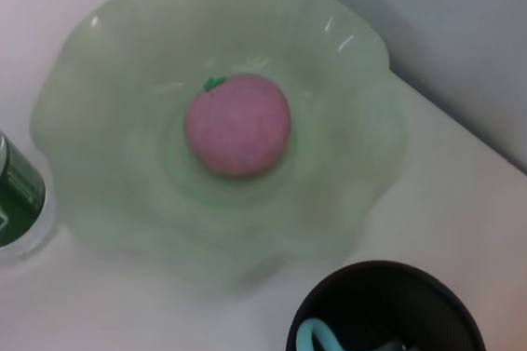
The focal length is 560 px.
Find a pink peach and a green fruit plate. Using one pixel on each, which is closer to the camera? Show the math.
Pink peach: at (236, 124), depth ≈ 33.2 cm
Green fruit plate: at (344, 73), depth ≈ 38.8 cm
Comparison: 33.2 < 38.8
Closer: pink peach
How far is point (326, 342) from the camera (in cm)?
24.1
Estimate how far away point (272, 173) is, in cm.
37.3
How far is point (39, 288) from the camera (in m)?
0.34
